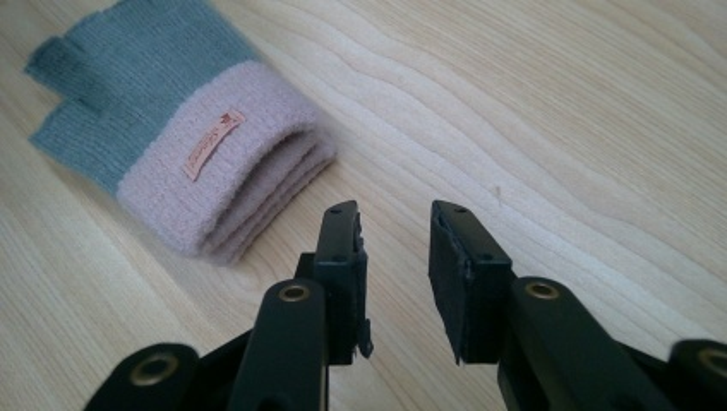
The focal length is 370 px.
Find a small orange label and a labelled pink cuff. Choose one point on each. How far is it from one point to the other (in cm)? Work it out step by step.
Small orange label: pixel (230, 119), depth ≈ 14.7 cm
Labelled pink cuff: pixel (266, 148), depth ≈ 14.2 cm
Gap across the image ≈ 2.0 cm
Depth gap = 14.7 − 14.2 = 0.5 cm
Total distance = √(gap across the image² + depth gap²) = √(2.0² + 0.5²) = 2.1 cm
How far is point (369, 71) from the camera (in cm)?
19.5
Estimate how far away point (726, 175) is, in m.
0.164
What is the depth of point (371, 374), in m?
0.151
